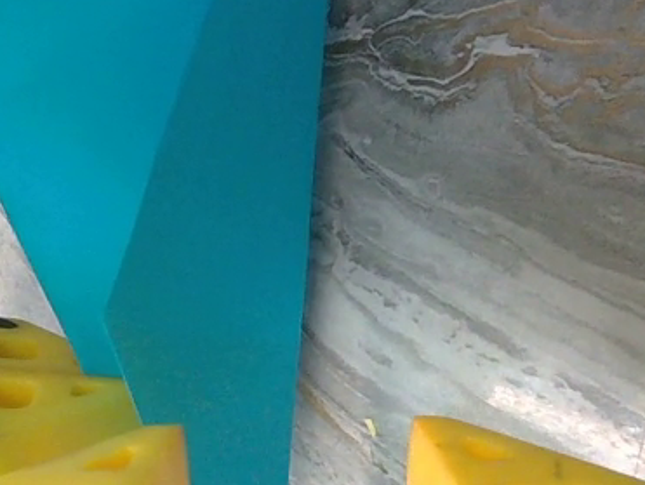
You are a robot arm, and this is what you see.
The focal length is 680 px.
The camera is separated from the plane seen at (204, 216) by 0.107 m.
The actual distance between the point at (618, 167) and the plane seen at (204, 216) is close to 0.063 m.
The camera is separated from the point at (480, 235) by 0.120 m.
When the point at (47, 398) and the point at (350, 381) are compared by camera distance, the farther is the point at (350, 381).
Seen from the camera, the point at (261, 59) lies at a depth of 0.111 m.
